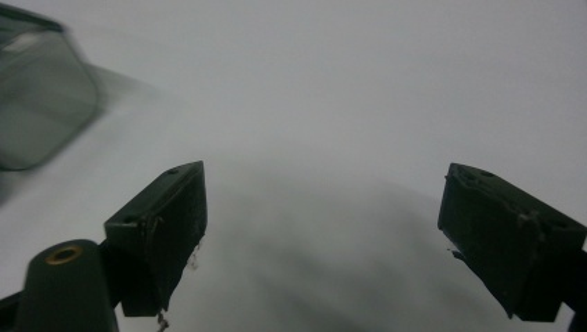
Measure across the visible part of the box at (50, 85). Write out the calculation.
Physical span ≈ 6.5 cm
Opposite edges: (50, 20), (50, 157)
Span in pixels = 157 − 20 = 137 px
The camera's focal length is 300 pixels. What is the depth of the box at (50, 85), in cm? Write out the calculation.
Distance = focal length × physical span / span in pixels = 300 × 6.5 / 137 = 14.2 cm
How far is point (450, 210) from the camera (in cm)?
8.8
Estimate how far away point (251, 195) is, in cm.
14.0
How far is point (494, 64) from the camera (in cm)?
19.3
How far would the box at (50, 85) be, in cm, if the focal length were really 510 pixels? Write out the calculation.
Distance = focal length × physical span / span in pixels = 510 × 6.5 / 137 = 24.2 cm
